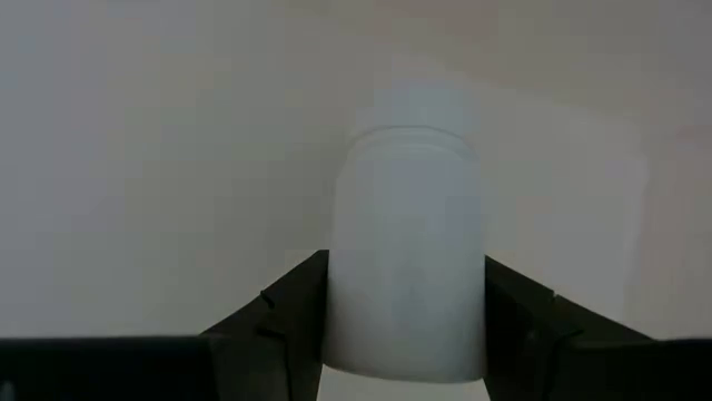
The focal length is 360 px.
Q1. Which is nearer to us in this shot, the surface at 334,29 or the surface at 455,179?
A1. The surface at 455,179.

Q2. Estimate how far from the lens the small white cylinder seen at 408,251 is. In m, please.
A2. Roughly 0.080 meters.

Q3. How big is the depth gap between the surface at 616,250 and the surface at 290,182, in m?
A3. Roughly 0.030 meters.

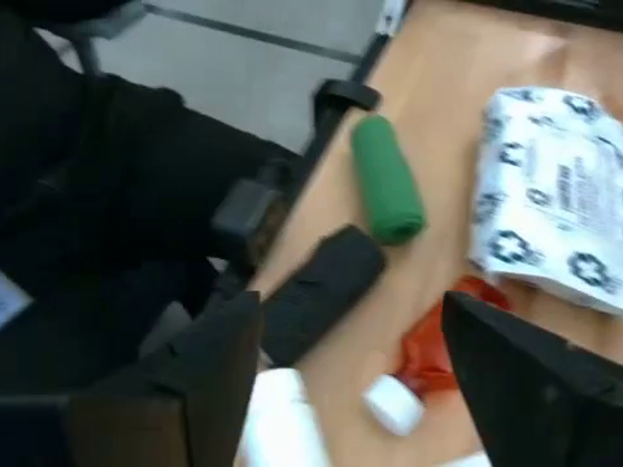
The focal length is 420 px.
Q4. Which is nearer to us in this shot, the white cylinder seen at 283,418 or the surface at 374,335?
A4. The white cylinder seen at 283,418.

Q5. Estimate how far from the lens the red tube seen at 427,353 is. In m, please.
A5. Roughly 0.239 meters.

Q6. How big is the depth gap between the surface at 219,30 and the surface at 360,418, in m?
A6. Roughly 1.625 meters.

